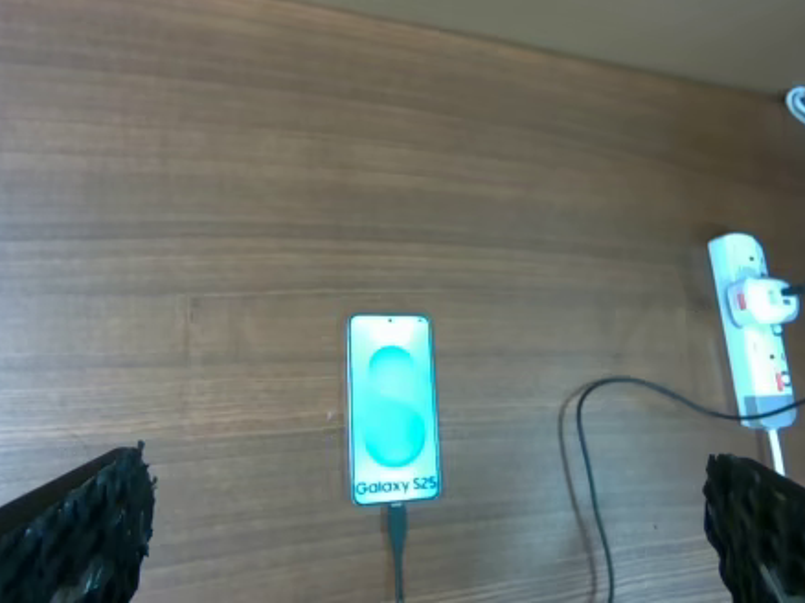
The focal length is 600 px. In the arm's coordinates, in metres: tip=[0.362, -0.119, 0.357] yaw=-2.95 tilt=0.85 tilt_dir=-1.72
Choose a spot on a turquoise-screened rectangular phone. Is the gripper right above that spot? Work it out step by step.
Turquoise-screened rectangular phone: at (396, 475)
Where the gripper would land: (249, 478)
Error right in the picture ≈ 0.108 m
Error up in the picture ≈ 0.005 m
Picture right, in the arm's axes = (cos(yaw), sin(yaw)) = (cos(-2.95), sin(-2.95)) = (-0.982, -0.190)
Picture up, in the arm's axes = (-sin(yaw), cos(yaw)) = (0.190, -0.982)
Move = error right × picture right + error up × picture up = 0.108 × (-0.982, -0.190) + 0.005 × (0.190, -0.982) = (-0.105, -0.025) m
Goal = tip + move = (0.362, -0.119) + (-0.105, -0.025) = (0.257, -0.144) m
Distance to move = √((-0.105)² + (-0.025)²) = 0.108 m
Lined up (within 0.02 m)? 0.108 ≥ 0.02, so no
